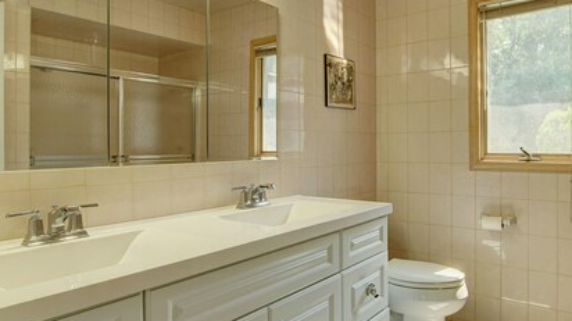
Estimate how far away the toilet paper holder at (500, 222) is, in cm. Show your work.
Endpoints: (479, 222), (516, 224)
Real size ≈ 20.7 cm
Size in pixels = √((516 - 479)² + (224 - 222)²) = 37 px
Focal length ≈ 410 px
Distance = focal length · real size / size in pixels = 410 · 20.7 / 37 = 229.4 cm
